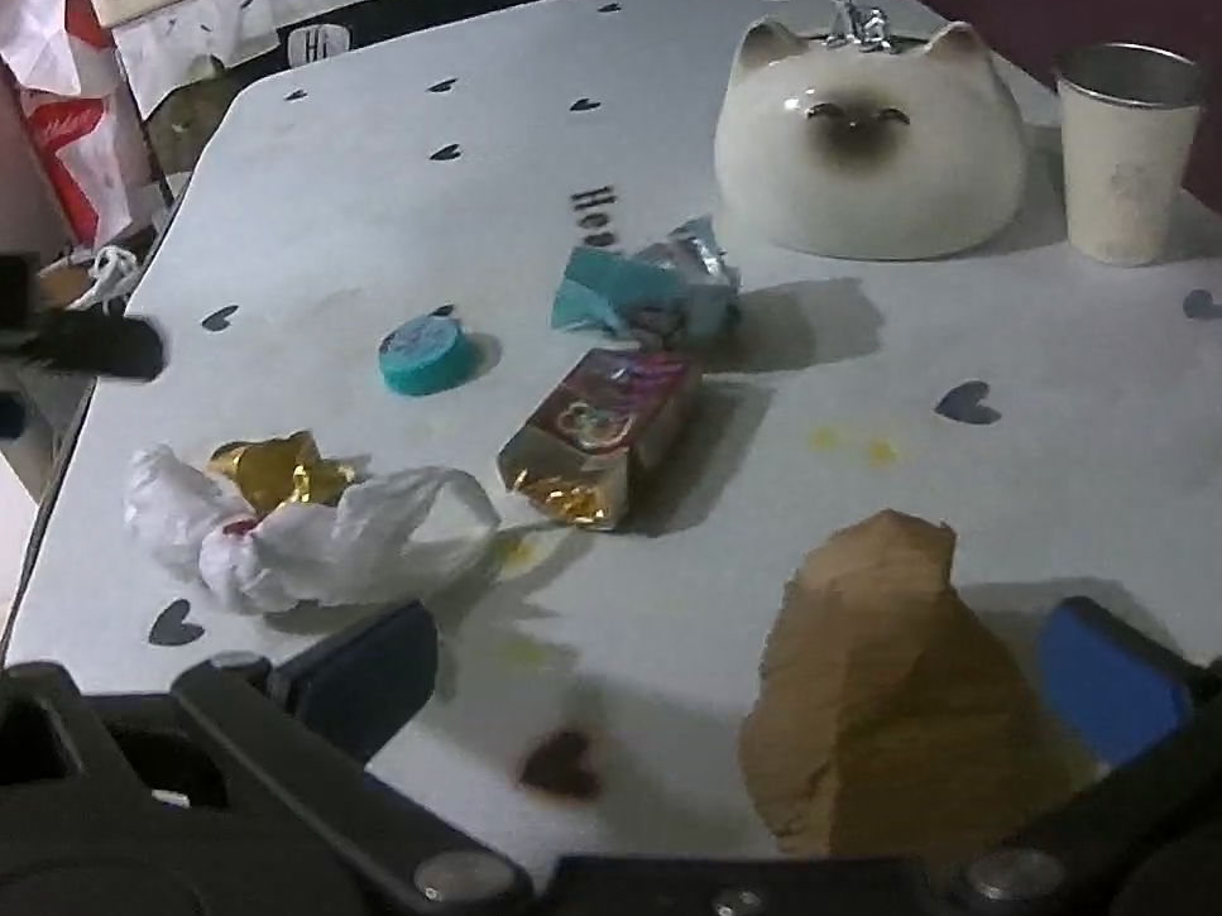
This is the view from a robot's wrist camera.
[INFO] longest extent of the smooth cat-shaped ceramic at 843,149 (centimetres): 17.0
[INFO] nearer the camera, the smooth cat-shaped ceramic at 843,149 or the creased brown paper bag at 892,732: creased brown paper bag
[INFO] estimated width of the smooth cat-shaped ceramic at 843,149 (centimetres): 11.1
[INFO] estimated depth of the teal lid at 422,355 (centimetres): 45.6
